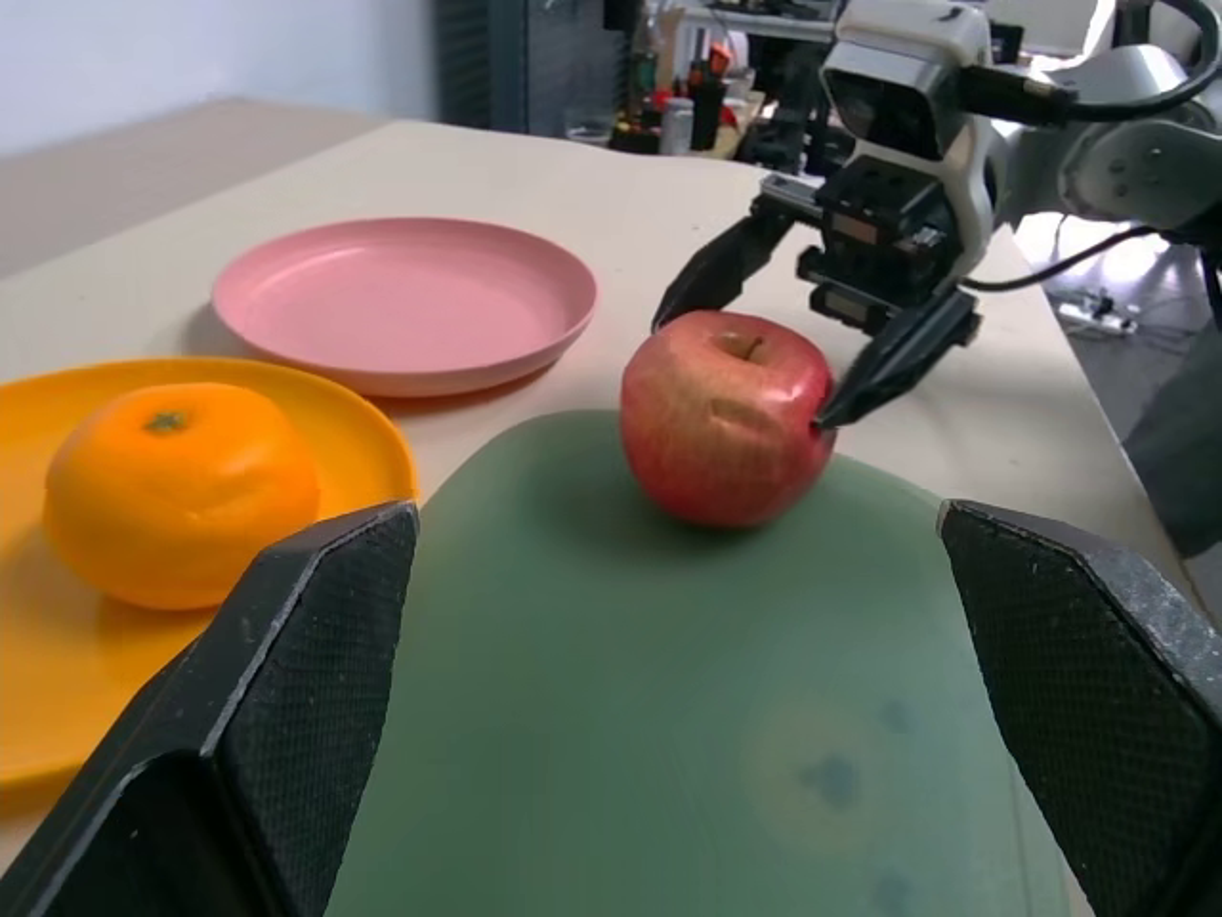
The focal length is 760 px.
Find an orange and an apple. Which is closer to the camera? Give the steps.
Orange: pixel (176, 482), depth ~ 20.4 cm
Apple: pixel (722, 390), depth ~ 24.7 cm
Comparison: 20.4 < 24.7
Answer: orange
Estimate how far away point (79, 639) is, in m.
0.222
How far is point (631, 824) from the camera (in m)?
0.193
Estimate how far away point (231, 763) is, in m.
0.057
